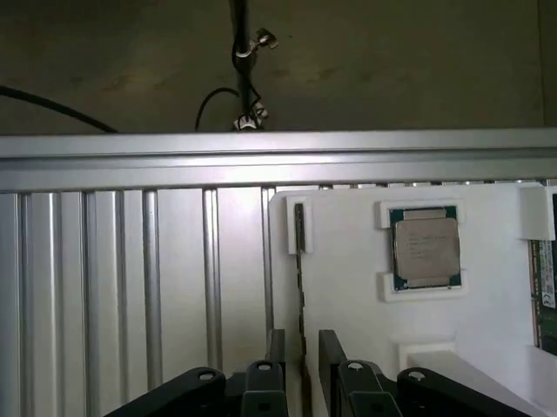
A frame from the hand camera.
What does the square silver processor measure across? approximately 42 mm
